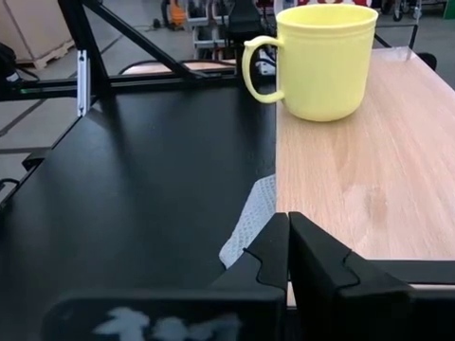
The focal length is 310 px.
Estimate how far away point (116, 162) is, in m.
0.510
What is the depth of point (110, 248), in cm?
37.0
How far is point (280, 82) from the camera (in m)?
0.294
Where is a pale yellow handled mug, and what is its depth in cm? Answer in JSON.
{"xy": [323, 43], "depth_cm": 24.0}
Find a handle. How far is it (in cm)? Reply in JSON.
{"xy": [272, 98], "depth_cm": 29.5}
